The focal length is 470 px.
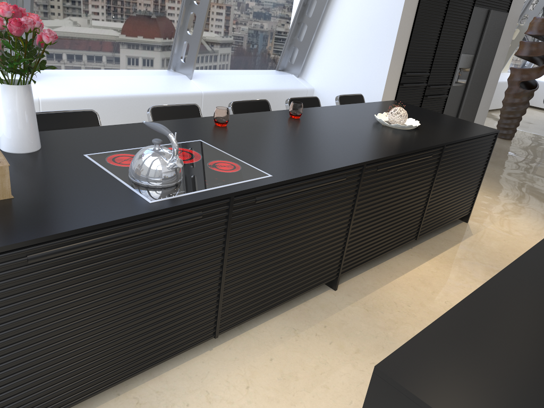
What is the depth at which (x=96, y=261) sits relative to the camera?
162cm

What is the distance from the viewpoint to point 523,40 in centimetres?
1030

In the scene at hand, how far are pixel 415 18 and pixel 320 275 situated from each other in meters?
3.45

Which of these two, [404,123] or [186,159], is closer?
[186,159]

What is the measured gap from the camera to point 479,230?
13.4ft

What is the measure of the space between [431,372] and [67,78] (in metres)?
3.87

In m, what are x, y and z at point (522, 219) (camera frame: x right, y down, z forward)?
(2.38, 0.14, 4.47)

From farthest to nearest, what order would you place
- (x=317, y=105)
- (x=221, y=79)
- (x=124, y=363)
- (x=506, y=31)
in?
(x=506, y=31), (x=221, y=79), (x=317, y=105), (x=124, y=363)

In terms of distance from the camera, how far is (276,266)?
2.39 m

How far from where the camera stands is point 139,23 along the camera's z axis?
4385mm

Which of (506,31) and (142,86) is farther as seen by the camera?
(506,31)

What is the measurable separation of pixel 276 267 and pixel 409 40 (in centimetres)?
364

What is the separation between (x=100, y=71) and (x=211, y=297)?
3131 millimetres

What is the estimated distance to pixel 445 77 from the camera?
19.3ft

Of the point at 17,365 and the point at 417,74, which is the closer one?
the point at 17,365

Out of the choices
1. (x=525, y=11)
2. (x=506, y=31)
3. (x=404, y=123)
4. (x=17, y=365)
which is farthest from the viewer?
(x=525, y=11)

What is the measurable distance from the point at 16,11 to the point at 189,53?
2.94 meters

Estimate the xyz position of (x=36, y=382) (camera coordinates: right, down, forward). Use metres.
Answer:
(-0.82, 0.62, 1.63)

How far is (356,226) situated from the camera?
2821 mm

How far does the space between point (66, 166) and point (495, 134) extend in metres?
3.30

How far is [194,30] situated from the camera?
457 centimetres

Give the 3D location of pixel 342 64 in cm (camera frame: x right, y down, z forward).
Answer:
(81, -160, 540)

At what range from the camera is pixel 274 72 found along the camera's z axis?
19.0 feet
